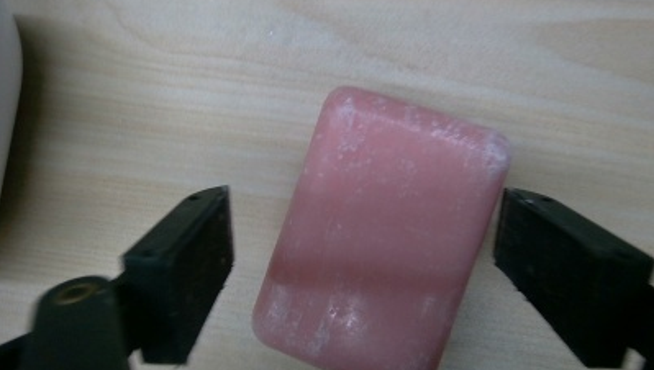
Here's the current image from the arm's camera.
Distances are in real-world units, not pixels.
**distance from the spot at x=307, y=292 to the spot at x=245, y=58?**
8.5 cm.

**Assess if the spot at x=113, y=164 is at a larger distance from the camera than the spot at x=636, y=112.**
Yes.

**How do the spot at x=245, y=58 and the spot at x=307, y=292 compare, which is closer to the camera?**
The spot at x=307, y=292.

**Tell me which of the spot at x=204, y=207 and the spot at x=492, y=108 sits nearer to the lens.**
The spot at x=204, y=207.

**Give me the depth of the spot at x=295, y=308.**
9.8 cm.

